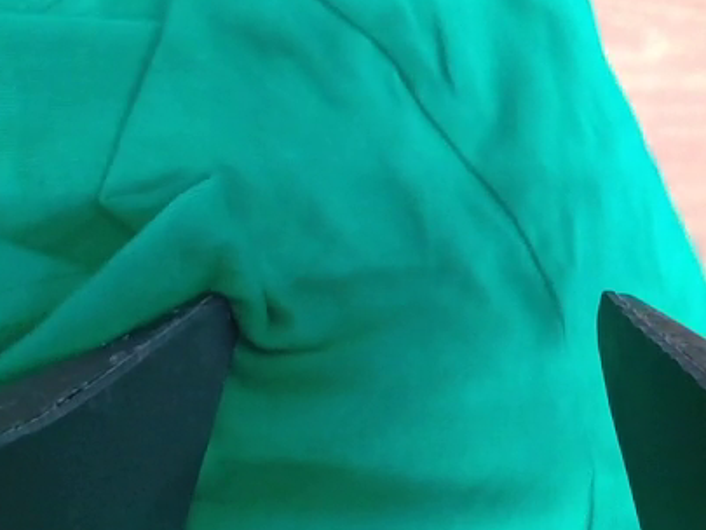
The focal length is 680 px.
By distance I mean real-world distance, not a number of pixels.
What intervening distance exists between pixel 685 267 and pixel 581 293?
5.4 cm

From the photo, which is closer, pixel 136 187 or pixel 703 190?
pixel 136 187

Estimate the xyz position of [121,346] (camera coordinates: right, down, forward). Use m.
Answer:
(-0.037, 0.013, 0.116)

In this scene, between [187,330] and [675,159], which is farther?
[675,159]

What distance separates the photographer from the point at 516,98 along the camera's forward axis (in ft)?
0.580

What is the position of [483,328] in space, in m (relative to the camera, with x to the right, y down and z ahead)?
(0.034, 0.017, 0.177)

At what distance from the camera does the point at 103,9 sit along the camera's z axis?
0.140 meters

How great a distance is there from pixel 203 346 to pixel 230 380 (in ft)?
0.066

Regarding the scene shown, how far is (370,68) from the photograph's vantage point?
16.0 cm

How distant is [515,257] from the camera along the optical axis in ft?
0.594

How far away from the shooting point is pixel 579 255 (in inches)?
7.57

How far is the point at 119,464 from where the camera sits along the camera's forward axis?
0.348 feet

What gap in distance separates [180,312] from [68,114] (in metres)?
0.045

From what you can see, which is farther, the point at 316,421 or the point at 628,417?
the point at 316,421

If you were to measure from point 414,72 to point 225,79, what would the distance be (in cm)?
4.5

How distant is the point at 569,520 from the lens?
200 mm

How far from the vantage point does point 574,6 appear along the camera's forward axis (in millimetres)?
182

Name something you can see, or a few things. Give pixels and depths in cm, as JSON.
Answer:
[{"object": "green cloth", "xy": [365, 65], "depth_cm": 15.9}]
